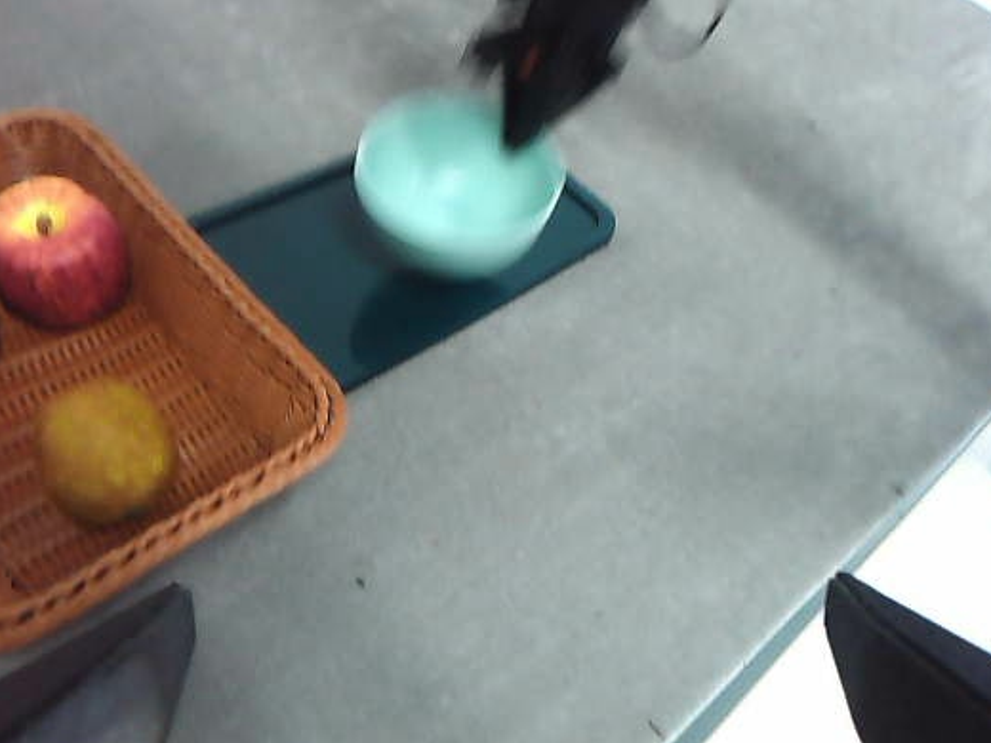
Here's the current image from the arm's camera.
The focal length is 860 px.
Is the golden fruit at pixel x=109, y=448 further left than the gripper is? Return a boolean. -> True
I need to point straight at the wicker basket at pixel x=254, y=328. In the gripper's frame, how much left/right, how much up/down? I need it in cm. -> left 13.1, down 4.9
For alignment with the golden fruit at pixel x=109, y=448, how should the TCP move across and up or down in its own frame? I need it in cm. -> left 18.3, down 8.8
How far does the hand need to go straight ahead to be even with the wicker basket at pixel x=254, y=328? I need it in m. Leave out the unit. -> 0.312
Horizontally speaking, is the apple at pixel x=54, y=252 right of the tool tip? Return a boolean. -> False
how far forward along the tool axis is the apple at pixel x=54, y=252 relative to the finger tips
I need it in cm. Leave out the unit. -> 32.2
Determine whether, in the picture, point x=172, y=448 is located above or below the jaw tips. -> Above
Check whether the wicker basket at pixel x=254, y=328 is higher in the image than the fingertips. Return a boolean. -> True
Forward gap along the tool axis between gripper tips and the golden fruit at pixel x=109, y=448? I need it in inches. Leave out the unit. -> 10.0
